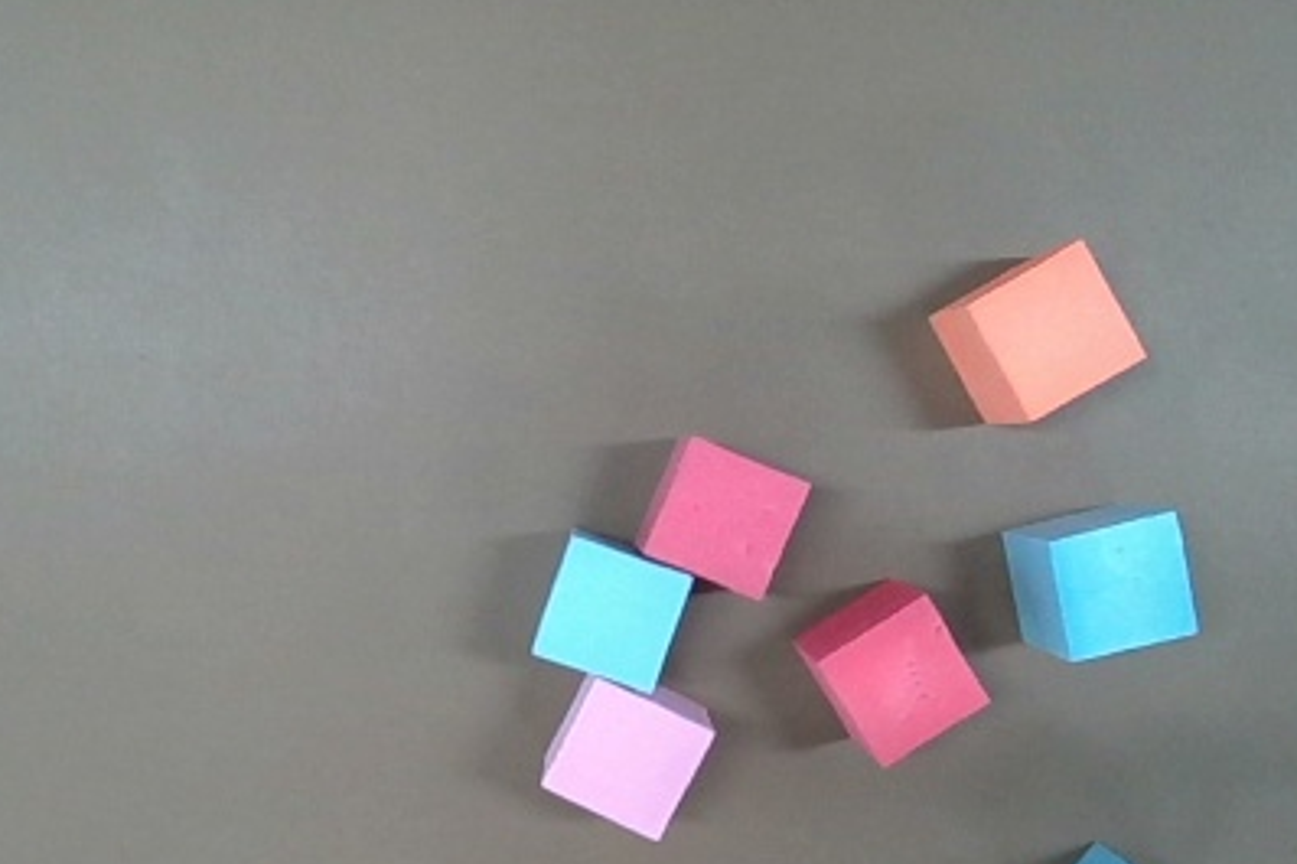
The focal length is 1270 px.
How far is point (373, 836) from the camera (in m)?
0.672
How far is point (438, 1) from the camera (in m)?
0.615
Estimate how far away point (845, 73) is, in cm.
61.5
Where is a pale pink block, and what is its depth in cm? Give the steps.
Position in the image: (624, 758)
Edge pixels: (596, 814), (658, 688)
Size in pixels = √((658 − 596)² + (814 − 688)²) = 140 px
Actual size ≈ 6.7 cm
Distance = focal length × actual size / size in pixels = 1270 × 6.7 / 140 = 60.8 cm
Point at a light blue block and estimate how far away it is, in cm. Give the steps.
Position in the image: (611, 614)
Edge pixels: (550, 590), (673, 634)
Size in pixels = √((673 − 550)² + (634 − 590)²) = 131 px
Actual size ≈ 6.1 cm
Distance = focal length × actual size / size in pixels = 1270 × 6.1 / 131 = 59.1 cm
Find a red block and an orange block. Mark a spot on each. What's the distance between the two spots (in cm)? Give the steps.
Red block: at (884, 660), depth ≈ 59.3 cm
Orange block: at (1037, 337), depth ≈ 56.9 cm
Offset in the image plane ≈ 16.0 cm
Depth offset = 59.3 − 56.9 = 2.4 cm
Distance = √(offset in the image plane² + depth offset²) = √(16.0² + 2.4²) = 16.2 cm
